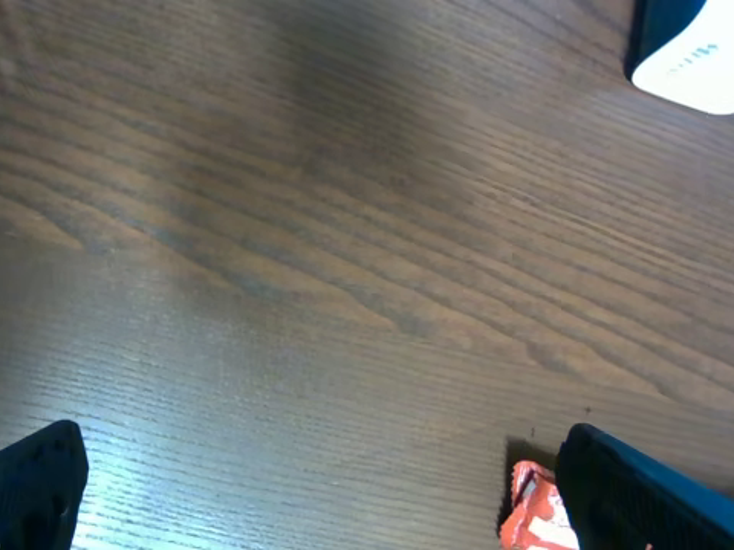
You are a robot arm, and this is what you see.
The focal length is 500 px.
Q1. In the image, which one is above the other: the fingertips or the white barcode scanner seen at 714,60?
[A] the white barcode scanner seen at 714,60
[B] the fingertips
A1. [A]

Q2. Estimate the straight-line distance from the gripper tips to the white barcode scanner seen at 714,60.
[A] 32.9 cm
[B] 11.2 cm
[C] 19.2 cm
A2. [A]

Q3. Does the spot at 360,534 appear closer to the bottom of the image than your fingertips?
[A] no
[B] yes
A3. [B]

